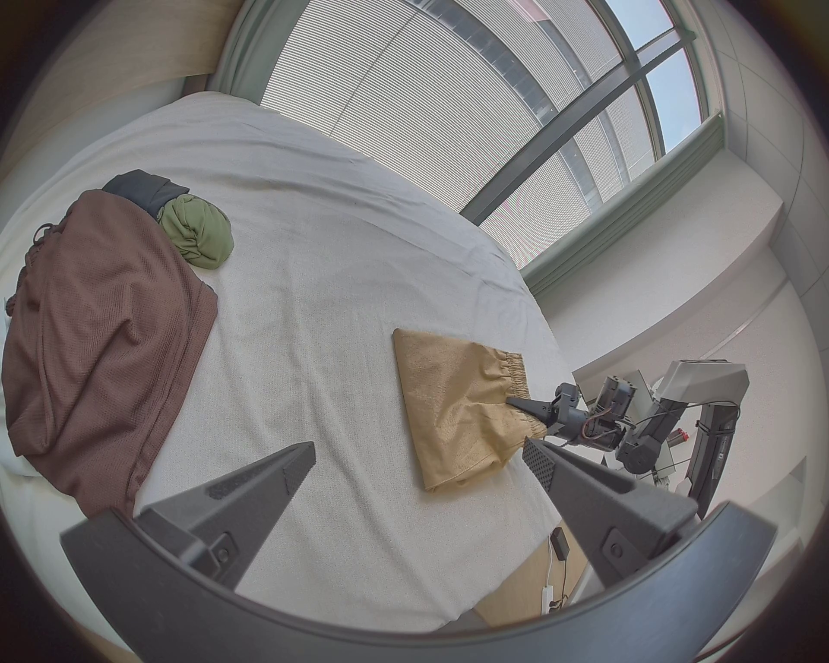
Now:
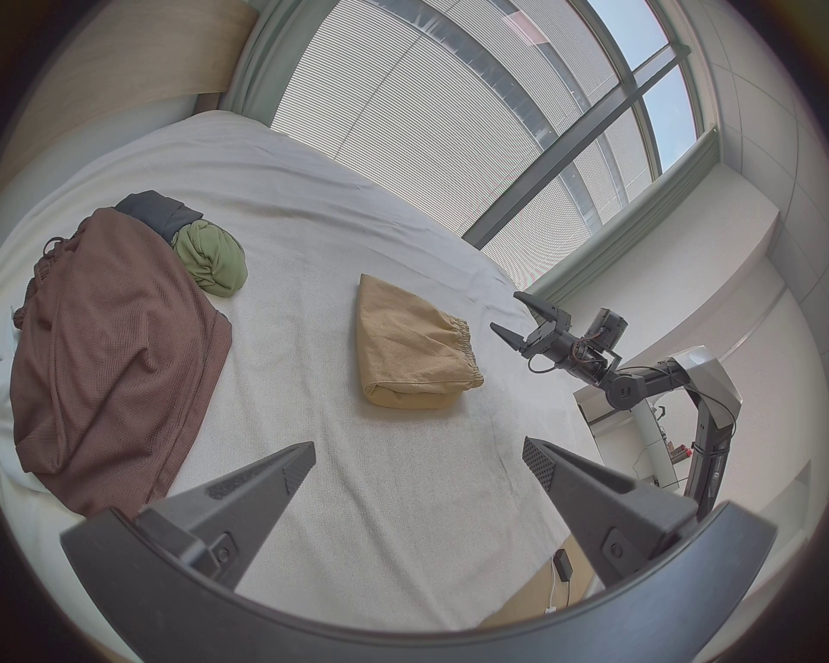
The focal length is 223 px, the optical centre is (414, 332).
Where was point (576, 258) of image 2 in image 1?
[575, 237]
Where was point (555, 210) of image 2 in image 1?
[554, 187]
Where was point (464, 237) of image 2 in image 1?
[462, 213]
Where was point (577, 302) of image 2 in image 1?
[576, 281]
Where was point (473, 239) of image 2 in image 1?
[471, 215]
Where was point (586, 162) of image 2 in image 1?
[587, 139]
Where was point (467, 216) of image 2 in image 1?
[464, 192]
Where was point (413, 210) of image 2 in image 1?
[408, 185]
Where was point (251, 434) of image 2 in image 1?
[236, 405]
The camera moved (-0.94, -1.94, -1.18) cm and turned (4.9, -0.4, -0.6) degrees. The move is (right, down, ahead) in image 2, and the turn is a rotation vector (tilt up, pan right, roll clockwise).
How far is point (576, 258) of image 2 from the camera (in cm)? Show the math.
Match in image 1: (575, 237)
Lens distortion: too large to triangulate
Depth ≈ 147.5 cm
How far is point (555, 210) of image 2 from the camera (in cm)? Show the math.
Match in image 1: (554, 187)
Lens distortion: too large to triangulate
Depth ≈ 125.6 cm
